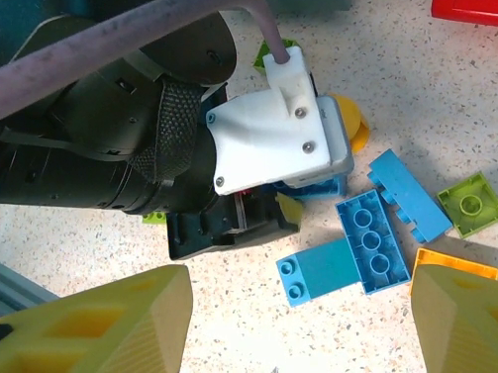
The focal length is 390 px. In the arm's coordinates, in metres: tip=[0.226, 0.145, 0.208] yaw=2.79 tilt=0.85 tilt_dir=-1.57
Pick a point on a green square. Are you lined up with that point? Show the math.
Green square: pixel (477, 204)
Going straight down, the gripper lands at: (405, 273)
Error right in the image ≈ 0.050 m
Error up in the image ≈ 0.042 m
Image right, in the arm's axes = (cos(yaw), sin(yaw)) = (cos(2.79), sin(2.79)) = (-0.939, 0.344)
Image up, in the arm's axes = (-sin(yaw), cos(yaw)) = (-0.344, -0.939)
Move = error right × image right + error up × image up = 0.050 × (-0.939, 0.344) + 0.042 × (-0.344, -0.939) = (-0.061, -0.022) m
New position = tip + move = (0.226, 0.145) + (-0.061, -0.022) = (0.165, 0.123) m
Length of the move = √((-0.061)² + (-0.022)²) = 0.065 m
Lined up (within 0.02 m)? 0.065 ≥ 0.02, so no
